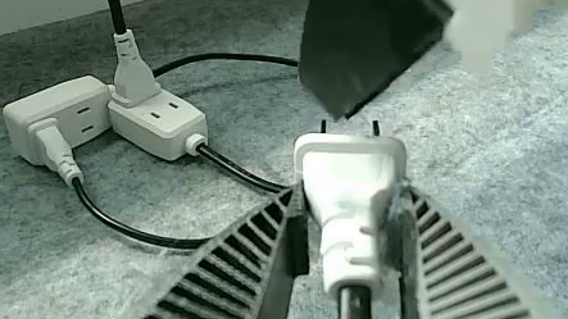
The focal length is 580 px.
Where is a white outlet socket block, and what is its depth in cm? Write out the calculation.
Position in the image: (159, 124)
Opposite edges: (142, 147), (172, 95)
Apparent span = √((172 - 142)² + (147 - 95)²) = 60 px
Physical span ≈ 3.2 cm
Distance from the camera = focal length · physical span / apparent span = 580 · 3.2 / 60 = 30.9 cm
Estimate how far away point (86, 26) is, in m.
0.42
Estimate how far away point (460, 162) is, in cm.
30.7
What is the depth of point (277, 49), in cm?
40.4
